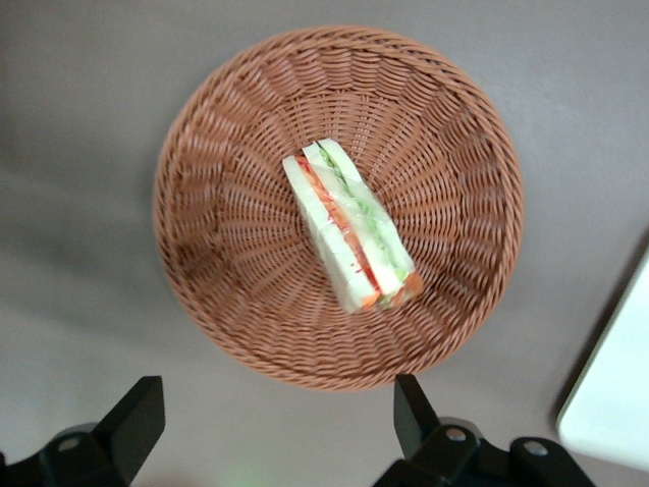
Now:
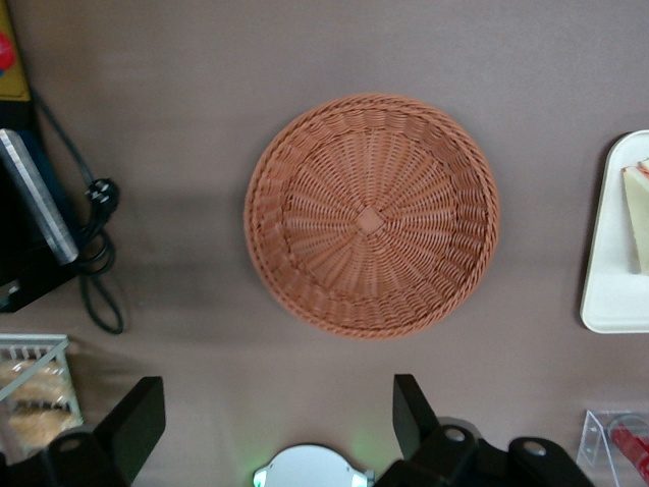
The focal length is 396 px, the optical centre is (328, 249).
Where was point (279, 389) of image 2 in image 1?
hidden
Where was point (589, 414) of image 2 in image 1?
out of view
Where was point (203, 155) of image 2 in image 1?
[130, 52]
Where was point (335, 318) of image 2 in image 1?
[251, 341]
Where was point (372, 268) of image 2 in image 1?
[321, 287]
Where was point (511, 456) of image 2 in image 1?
on the gripper
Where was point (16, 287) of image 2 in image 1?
out of view
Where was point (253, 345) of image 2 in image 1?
[127, 344]
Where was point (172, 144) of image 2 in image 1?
[87, 19]
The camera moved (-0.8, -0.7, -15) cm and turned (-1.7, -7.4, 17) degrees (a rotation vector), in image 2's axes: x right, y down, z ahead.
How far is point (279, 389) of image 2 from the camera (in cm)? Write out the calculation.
In image 1: hidden, so can't triangulate
Depth by eye ≈ 60.8 cm
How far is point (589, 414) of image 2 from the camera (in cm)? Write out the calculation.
In image 1: out of view, so can't triangulate
Depth by eye ≈ 58.3 cm
